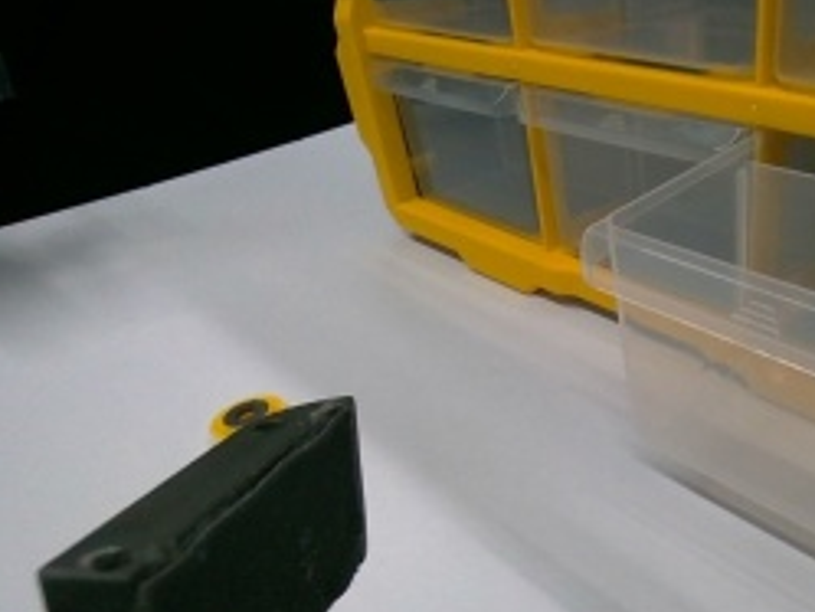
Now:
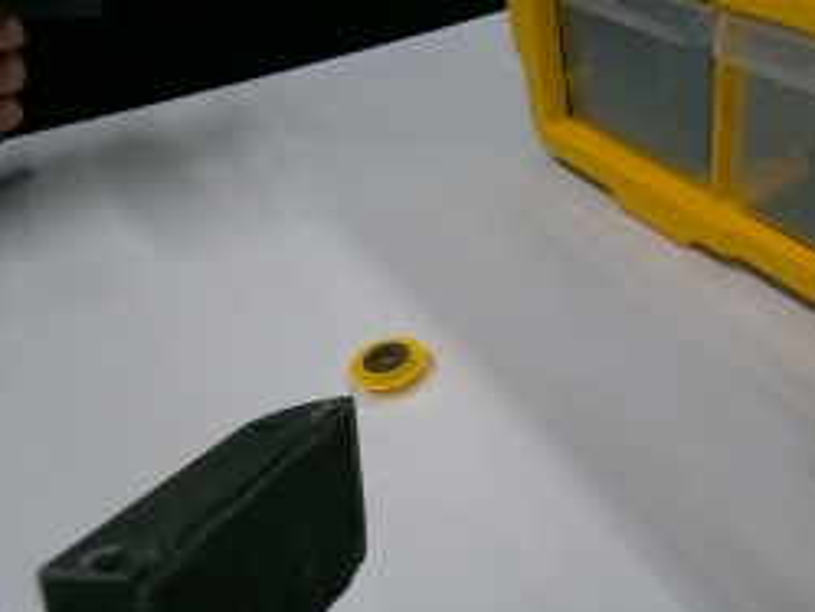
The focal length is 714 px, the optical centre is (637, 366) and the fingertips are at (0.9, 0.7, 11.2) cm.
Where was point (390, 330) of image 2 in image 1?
[251, 391]
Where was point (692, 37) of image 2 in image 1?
[501, 109]
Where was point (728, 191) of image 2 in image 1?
[557, 240]
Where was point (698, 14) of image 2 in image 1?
[504, 90]
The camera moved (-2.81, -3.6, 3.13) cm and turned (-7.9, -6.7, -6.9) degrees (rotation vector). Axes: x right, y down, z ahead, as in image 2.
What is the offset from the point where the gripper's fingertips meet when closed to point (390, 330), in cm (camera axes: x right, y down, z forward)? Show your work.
In image 1: (251, 391)
Lens distortion: small
Corrected for the turn = (251, 391) rotated by (7.9, 6.7, 6.9) degrees = (356, 254)
Parallax in y = 254 − 330 = -76 px
Pixels from centre = 254 − 366 = -112 px
Depth = (focal length × move down − pixels from centre × move ahead) ÷ parallax = (714 × (-3.6) − (-112) × 3.13) ÷ (-76) = (-2570.4 − (-350.56)) ÷ (-76) = -2219.84 ÷ (-76) = 29.2 cm
Right of the camera = (x − centre x) × depth ÷ focal length = (390 − 637) × 29.2 ÷ 714 = -10.1 cm
Down from the camera = (y − centre y) × depth ÷ focal length = (330 − 366) × 29.2 ÷ 714 = -1.5 cm
From the fingertips = (right, down, depth) − fingertips = (-10.1, -1.5, 29.2) − (0.9, 0.7, 11.2) = (-11.0, -2.2, 18.0) cm
Between the fingers? no
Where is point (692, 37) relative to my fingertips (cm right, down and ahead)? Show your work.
In image 1: (501, 109)
Lens distortion: small
Corrected for the turn = (501, 109) rotated by (7.9, 6.7, 6.9) degrees = (619, -15)
Parallax in x = 619 − 692 = -73 px
Pixels from centre = 619 − 637 = -18 px
Depth = (focal length × move right − pixels from centre × move ahead) ÷ parallax = (714 × (-2.81) − (-18) × 3.13) ÷ (-73) = (-2006.34 − (-56.34)) ÷ (-73) = -1950 ÷ (-73) = 26.7 cm
Right of the camera = (x − centre x) × depth ÷ focal length = (692 − 637) × 26.7 ÷ 714 = 2.1 cm
Down from the camera = (y − centre y) × depth ÷ focal length = (37 − 366) × 26.7 ÷ 714 = -12.3 cm
From the fingertips = (right, down, depth) − fingertips = (2.1, -12.3, 26.7) − (0.9, 0.7, 11.2) = (1.2, -13.0, 15.5) cm
Between the fingers? no
